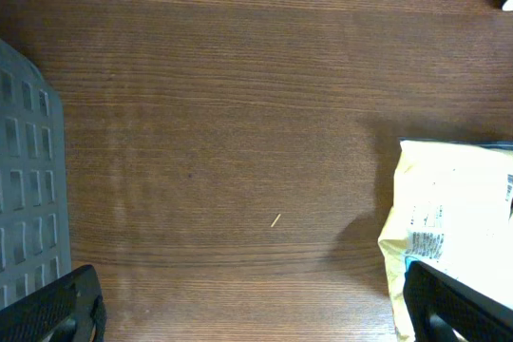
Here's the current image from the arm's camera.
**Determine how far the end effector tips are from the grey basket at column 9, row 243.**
Distance is 0.19 m.

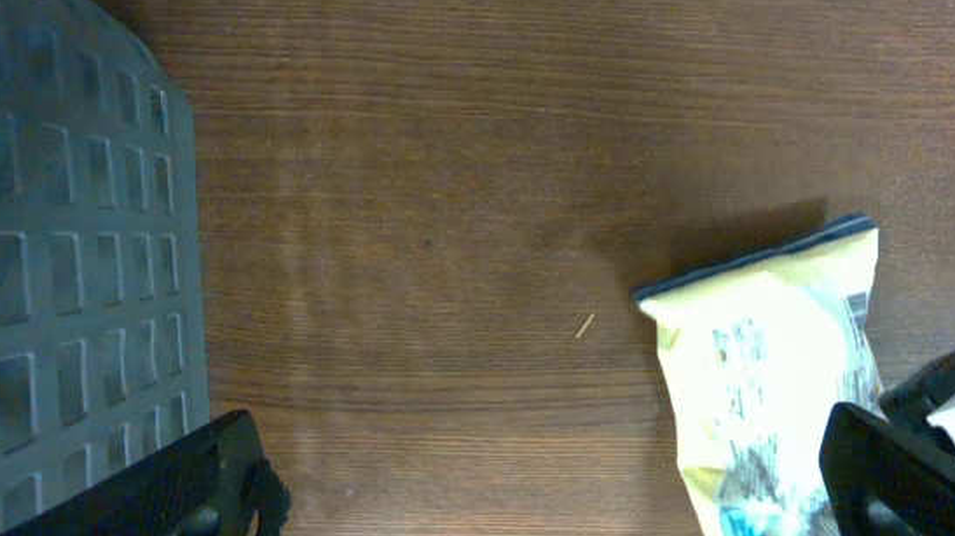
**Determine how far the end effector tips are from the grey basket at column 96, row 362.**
Distance is 0.21 m.

